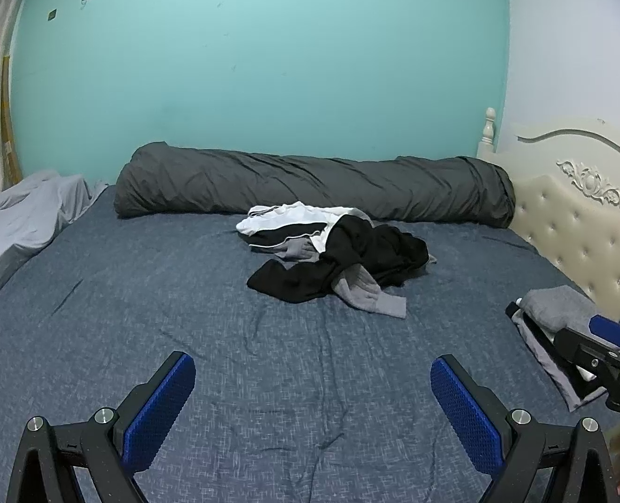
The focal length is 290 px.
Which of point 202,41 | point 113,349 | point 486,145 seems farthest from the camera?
point 486,145

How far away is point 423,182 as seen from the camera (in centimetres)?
111.8

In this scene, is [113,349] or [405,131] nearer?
[113,349]

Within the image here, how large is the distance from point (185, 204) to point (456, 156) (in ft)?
4.305

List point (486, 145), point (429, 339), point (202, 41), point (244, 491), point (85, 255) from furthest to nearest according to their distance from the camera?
point (486, 145) → point (202, 41) → point (85, 255) → point (429, 339) → point (244, 491)

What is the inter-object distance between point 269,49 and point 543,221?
1.359 m

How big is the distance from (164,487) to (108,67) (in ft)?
5.317

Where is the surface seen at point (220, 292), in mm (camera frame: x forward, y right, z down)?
(663, -216, 97)

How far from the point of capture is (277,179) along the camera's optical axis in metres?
1.071

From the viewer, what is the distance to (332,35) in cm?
101.2

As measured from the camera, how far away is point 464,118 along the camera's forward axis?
1210 millimetres

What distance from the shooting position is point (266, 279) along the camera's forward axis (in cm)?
68.5

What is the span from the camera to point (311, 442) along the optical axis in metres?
0.365

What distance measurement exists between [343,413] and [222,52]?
4.502 feet

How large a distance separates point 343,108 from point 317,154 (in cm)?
25.3

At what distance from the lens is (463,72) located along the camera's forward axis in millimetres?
1089

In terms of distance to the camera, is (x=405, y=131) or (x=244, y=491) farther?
(x=405, y=131)

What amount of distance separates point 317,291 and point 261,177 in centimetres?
57.5

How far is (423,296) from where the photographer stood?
0.711 metres

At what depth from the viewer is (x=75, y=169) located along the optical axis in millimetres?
1133

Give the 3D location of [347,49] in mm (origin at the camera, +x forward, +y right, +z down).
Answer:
(1048, 165, -908)

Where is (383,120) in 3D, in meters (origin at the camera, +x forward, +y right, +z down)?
(1.221, 0.341, -0.618)

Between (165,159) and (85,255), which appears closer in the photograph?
(85,255)
